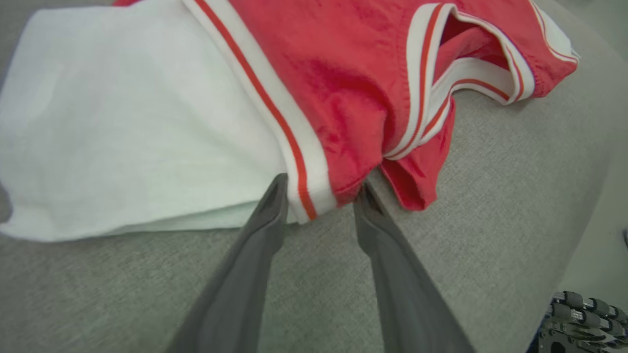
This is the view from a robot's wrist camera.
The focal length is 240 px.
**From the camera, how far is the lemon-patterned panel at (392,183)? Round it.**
This photo doesn't show any lemon-patterned panel.

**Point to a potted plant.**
I can't see the potted plant here.

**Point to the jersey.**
(344,98)

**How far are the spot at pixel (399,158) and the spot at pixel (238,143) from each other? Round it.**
Estimated: 3 inches.

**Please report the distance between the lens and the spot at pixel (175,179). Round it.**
The depth is 5 inches.

